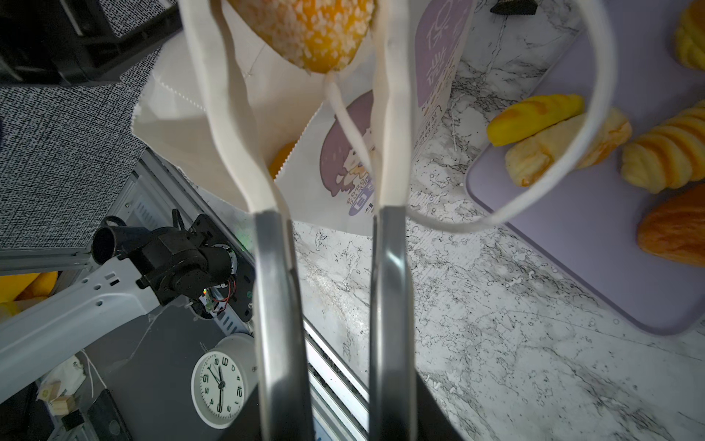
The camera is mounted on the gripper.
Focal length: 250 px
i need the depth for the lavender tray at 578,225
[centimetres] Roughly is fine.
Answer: about 30 cm
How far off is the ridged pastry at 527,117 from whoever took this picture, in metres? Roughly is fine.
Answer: about 0.26 m
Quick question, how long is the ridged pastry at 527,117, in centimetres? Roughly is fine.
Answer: about 11 cm
